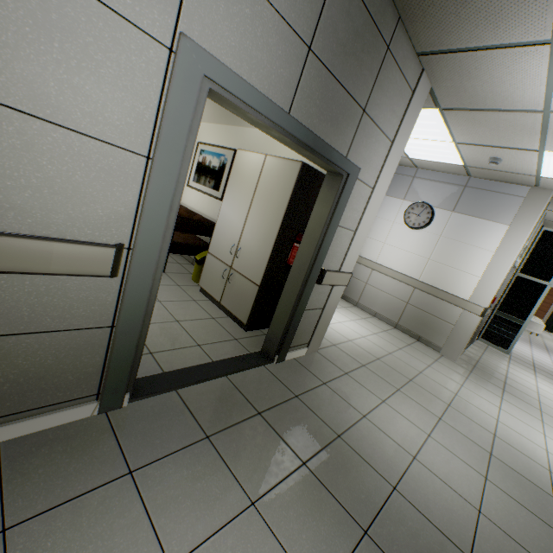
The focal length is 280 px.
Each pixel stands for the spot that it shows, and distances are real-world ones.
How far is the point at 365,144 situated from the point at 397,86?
0.59m

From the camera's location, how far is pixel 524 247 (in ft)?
18.6

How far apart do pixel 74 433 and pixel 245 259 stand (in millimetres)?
2338

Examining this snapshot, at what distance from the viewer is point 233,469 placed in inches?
68.6

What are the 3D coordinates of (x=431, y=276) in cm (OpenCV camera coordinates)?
(314, -1, 559)

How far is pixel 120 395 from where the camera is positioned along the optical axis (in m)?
1.84

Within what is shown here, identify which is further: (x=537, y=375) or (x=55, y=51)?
(x=537, y=375)

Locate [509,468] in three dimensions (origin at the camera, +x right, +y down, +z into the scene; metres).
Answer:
(2.28, 1.88, 2.71)

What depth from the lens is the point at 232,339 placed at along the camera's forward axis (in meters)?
3.24

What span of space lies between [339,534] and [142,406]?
1472 millimetres

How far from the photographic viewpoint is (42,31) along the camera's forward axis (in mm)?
1000

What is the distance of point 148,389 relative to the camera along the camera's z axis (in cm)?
208

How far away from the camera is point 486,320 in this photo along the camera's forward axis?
729 cm

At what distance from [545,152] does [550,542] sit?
156 inches

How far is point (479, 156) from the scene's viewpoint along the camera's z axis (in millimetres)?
4199

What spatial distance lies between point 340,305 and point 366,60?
15.6 feet

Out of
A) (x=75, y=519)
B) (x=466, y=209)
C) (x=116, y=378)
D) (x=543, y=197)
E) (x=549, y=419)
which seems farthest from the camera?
(x=466, y=209)

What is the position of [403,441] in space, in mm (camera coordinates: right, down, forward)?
(1170, 1522, 2557)

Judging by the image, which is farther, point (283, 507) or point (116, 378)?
point (116, 378)

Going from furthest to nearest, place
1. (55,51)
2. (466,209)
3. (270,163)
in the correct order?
(466,209) → (270,163) → (55,51)

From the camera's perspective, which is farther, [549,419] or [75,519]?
[549,419]

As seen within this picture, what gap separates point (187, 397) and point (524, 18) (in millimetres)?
3571

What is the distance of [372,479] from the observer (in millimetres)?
2029
